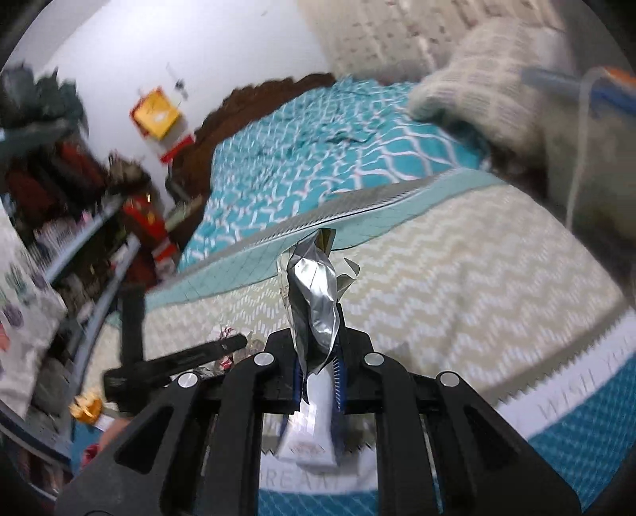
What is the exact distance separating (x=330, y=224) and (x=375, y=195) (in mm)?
110

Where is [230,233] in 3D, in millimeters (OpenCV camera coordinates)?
(-245, -63, 664)

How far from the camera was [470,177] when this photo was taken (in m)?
0.37

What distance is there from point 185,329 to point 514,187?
0.66 meters

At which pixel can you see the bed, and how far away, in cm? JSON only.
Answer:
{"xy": [457, 286], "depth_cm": 24.6}

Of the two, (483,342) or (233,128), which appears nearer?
(483,342)

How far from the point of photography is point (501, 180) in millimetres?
333

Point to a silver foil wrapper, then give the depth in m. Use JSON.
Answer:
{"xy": [316, 306], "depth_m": 0.084}

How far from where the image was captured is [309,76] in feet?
6.04

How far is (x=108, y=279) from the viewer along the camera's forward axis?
3.717ft

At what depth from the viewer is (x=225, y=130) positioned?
6.101 ft

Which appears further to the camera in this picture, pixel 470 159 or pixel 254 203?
pixel 254 203

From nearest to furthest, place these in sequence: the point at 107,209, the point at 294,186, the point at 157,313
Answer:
the point at 157,313 → the point at 294,186 → the point at 107,209

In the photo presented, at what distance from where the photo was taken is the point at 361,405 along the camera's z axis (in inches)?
2.66

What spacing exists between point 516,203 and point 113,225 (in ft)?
7.64

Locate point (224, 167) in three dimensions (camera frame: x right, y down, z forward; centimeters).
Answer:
(-69.1, -65.8, 166.3)

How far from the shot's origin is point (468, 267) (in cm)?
25.6

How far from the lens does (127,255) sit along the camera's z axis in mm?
1455

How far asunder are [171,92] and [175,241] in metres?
1.37
